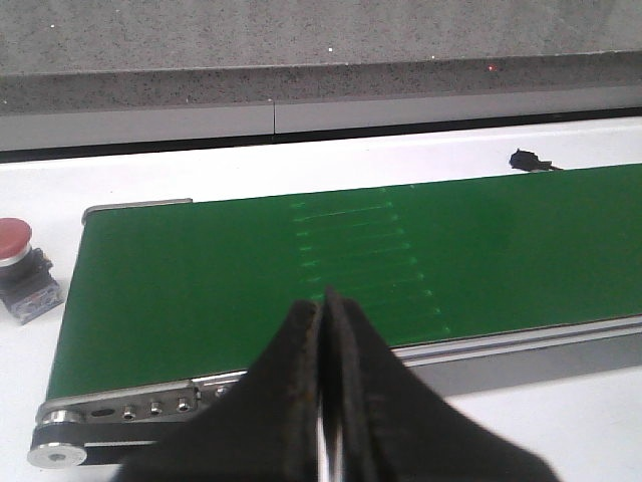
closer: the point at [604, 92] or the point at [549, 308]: the point at [549, 308]
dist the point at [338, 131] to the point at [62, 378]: 39.1 cm
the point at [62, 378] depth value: 27.3 cm
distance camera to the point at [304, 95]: 52.6 cm
